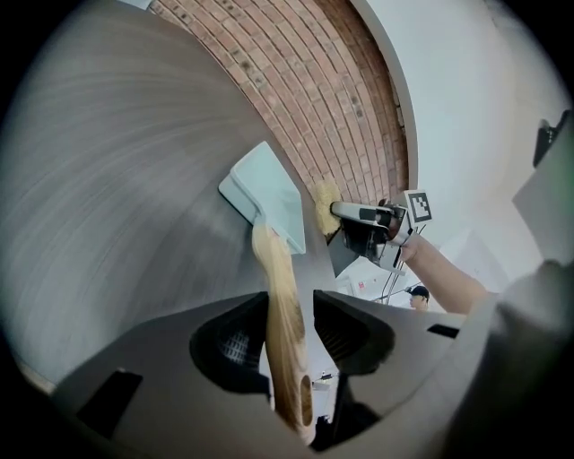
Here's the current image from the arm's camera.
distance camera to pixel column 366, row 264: 113 centimeters
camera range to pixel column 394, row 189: 81 centimeters
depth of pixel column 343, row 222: 25 centimeters
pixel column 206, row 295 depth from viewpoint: 8 centimeters
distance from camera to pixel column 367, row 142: 61 centimeters
